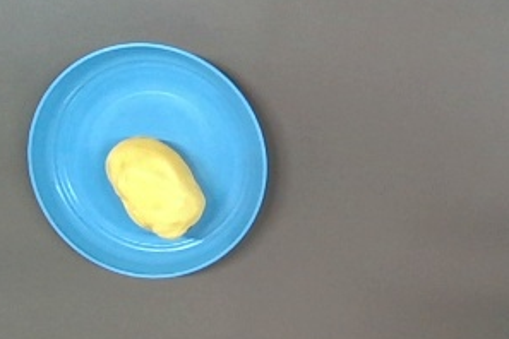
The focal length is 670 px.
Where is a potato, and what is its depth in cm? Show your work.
Position in the image: (156, 187)
Opposite edges: (129, 139), (183, 234)
Apparent span = √((183 − 129)² + (234 − 139)²) = 109 px
True span ≈ 8.8 cm
Depth = focal length × true span ÷ apparent span = 670 × 8.8 ÷ 109 = 54.1 cm
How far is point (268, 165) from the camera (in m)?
0.57
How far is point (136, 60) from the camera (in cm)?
54.2
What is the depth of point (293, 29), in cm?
54.8
